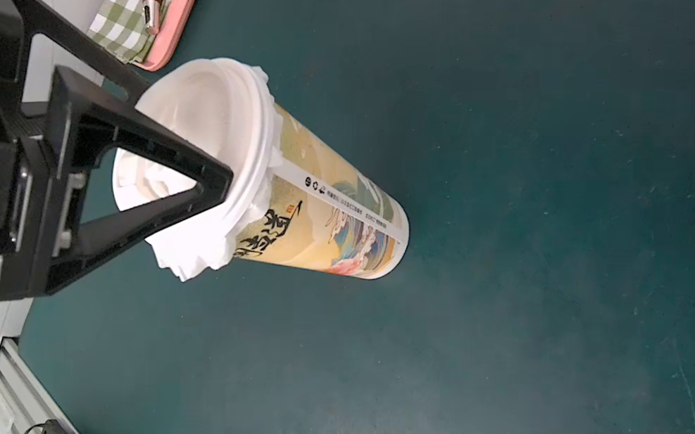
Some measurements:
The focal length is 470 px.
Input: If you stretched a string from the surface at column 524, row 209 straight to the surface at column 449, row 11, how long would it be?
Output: I'd say 6.2in.
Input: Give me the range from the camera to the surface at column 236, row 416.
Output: Roughly 15.0in from the viewpoint.
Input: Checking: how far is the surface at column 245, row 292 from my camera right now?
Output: 16.1in from the camera.
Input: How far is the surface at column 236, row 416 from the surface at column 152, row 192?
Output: Looks like 9.8in.
